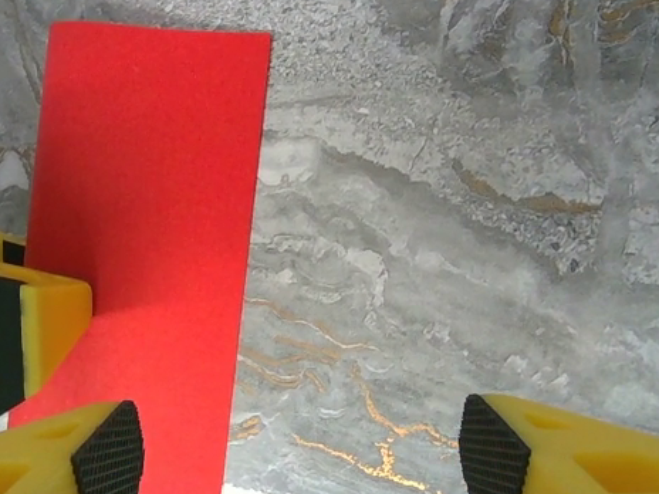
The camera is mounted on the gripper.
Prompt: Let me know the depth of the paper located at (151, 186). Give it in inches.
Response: 8 in.

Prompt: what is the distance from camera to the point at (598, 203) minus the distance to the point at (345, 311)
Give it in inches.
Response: -1 in.

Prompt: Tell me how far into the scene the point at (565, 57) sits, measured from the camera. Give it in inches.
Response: 6 in.

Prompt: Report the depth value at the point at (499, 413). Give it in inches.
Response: 3 in.

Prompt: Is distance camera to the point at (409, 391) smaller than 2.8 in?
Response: No.

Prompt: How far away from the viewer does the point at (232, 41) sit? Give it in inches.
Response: 7 in.

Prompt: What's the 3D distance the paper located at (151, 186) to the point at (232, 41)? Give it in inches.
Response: 2 in.

